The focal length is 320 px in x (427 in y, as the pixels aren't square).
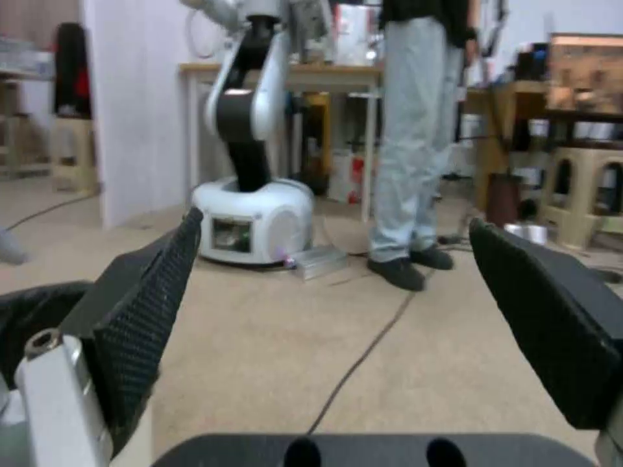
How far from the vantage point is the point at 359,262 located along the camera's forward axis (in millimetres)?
1405

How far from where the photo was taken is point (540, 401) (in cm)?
71.0

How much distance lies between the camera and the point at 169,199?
2081mm

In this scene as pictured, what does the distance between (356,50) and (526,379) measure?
1.608 m

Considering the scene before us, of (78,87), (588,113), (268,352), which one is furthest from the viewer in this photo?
(78,87)

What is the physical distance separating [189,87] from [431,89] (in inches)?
64.36

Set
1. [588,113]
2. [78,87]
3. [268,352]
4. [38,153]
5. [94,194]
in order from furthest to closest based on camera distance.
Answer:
[38,153] > [78,87] > [94,194] > [588,113] > [268,352]

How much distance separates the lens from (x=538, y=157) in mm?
2627

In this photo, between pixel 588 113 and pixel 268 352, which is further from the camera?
pixel 588 113

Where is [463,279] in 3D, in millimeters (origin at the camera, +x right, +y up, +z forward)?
(617, -141, 1286)

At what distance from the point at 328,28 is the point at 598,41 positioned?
145.3 centimetres

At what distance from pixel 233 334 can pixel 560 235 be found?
1.846 meters

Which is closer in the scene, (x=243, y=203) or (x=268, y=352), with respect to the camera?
(x=268, y=352)

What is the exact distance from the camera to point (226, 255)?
49.56 inches

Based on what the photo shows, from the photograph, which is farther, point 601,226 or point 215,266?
point 601,226

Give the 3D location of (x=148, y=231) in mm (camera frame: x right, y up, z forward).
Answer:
(-860, 11, 1656)

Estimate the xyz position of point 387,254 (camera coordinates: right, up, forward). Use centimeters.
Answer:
(29.3, -6.0, 123.5)

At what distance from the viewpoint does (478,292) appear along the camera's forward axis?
1184mm

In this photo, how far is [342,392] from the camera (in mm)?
711

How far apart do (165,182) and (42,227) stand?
65.2cm

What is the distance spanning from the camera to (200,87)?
213.1 cm

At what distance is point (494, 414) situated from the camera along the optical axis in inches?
26.48

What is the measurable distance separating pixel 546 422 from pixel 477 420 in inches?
5.83
